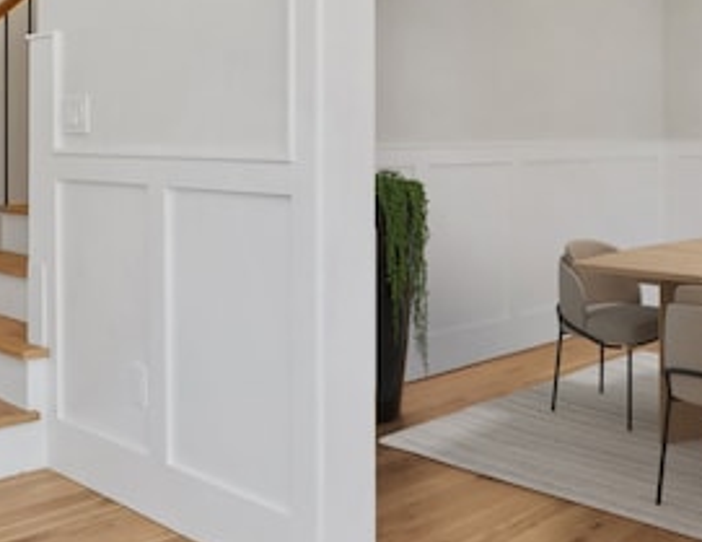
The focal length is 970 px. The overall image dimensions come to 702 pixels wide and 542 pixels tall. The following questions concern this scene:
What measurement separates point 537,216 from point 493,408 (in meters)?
1.51

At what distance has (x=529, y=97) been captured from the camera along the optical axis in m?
5.22

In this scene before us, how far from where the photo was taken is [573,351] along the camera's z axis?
528 centimetres

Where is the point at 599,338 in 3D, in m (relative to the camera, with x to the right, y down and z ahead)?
(0.96, 0.25, 3.78)

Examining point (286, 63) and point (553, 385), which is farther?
point (553, 385)

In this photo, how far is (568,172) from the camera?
5.52m

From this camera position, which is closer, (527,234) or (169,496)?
(169,496)

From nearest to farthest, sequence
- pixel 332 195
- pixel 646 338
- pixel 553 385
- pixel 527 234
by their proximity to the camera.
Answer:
pixel 332 195, pixel 646 338, pixel 553 385, pixel 527 234

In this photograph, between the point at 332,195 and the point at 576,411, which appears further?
the point at 576,411

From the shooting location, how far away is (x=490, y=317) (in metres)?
5.16

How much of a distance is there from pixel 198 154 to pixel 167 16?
1.46ft

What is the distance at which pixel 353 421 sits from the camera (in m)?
2.55

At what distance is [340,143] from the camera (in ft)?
7.93

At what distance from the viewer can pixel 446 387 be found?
4.62 meters

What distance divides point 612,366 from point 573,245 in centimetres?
108

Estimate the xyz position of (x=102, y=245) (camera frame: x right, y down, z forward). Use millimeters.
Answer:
(-804, -93, 3198)

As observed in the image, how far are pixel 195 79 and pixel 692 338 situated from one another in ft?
5.51

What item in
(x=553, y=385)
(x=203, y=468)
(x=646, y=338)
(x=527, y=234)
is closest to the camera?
(x=203, y=468)

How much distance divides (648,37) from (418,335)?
2.78m

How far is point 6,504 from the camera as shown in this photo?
10.4ft

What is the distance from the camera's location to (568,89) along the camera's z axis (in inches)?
215

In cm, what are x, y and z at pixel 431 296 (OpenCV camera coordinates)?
(40, 12, 484)

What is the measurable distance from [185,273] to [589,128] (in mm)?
3457
